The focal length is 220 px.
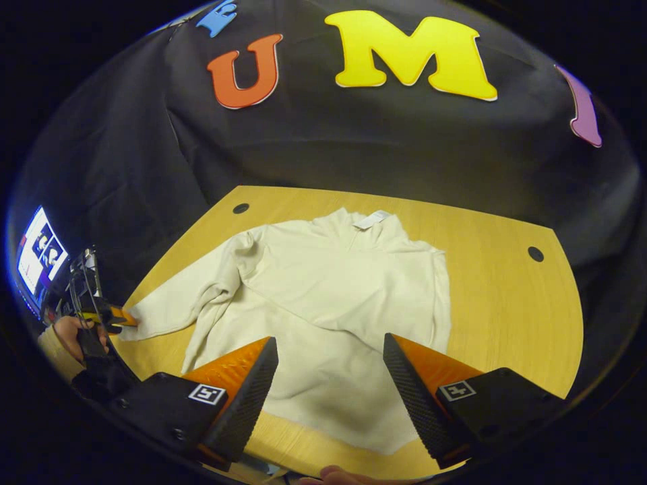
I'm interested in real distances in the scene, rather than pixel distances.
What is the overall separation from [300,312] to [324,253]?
0.540 feet

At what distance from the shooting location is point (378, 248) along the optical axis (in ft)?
1.509

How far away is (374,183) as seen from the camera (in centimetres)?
60.6

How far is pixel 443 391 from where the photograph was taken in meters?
0.060

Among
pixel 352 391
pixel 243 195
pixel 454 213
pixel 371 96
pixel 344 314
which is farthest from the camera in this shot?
pixel 243 195

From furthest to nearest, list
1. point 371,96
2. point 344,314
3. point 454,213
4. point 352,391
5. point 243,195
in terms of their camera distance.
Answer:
point 243,195
point 454,213
point 371,96
point 344,314
point 352,391

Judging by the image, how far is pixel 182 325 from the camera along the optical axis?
14.33 inches

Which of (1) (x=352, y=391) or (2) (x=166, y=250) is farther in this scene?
(2) (x=166, y=250)

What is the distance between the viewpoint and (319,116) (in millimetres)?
494

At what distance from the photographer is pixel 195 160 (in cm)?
78.7

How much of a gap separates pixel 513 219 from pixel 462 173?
250 millimetres

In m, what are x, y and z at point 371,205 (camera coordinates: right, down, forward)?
(0.139, -0.121, 0.604)

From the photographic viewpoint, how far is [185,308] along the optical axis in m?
0.401

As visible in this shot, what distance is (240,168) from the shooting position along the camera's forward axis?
77.2cm

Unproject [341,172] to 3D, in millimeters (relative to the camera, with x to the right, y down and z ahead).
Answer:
(53, -240, 621)

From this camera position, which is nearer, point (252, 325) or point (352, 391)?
point (352, 391)

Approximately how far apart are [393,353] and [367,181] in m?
0.575

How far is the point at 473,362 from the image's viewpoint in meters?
0.234

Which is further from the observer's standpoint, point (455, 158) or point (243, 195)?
point (243, 195)

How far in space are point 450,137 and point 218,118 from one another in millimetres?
760

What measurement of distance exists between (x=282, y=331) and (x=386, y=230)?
0.348m

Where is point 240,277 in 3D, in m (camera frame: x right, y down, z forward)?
(-0.177, 0.085, 0.432)

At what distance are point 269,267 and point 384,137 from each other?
0.458 m
